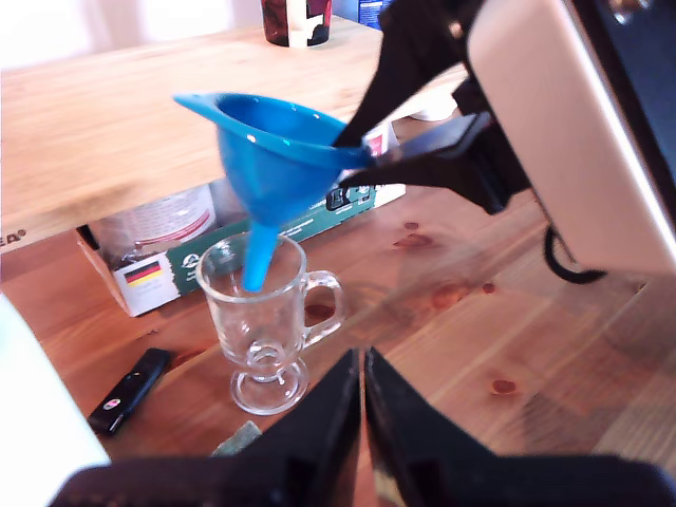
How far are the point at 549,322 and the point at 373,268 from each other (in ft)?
0.52

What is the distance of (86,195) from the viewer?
0.964ft

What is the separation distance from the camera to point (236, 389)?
13.71 inches

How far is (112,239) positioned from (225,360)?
0.13 metres

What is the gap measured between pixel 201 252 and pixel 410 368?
20.0cm

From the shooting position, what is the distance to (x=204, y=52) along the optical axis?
1.657 ft

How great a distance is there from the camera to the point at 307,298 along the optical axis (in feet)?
1.39

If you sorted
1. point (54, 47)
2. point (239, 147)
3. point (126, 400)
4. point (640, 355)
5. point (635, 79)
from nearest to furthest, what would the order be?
1. point (635, 79)
2. point (239, 147)
3. point (126, 400)
4. point (640, 355)
5. point (54, 47)

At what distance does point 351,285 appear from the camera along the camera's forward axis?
433mm

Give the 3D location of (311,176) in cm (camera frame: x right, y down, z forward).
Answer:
(-1.7, -3.8, 20.9)

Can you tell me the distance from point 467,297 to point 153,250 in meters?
0.27

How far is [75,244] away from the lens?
48.2 cm

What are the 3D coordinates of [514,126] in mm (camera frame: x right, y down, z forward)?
(34, -29, 100)

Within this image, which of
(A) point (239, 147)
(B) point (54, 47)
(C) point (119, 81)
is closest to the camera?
(A) point (239, 147)

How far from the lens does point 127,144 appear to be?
0.35m

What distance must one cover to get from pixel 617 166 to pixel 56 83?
488 mm

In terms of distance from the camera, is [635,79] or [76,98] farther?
[76,98]

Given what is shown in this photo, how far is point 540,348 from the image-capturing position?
379 millimetres

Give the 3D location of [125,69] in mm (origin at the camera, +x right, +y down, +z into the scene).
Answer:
(-218, -188, 466)

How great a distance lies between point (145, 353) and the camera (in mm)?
363

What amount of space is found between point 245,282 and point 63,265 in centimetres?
28.2

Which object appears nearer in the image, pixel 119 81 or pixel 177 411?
pixel 177 411

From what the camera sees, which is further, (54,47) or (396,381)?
(54,47)
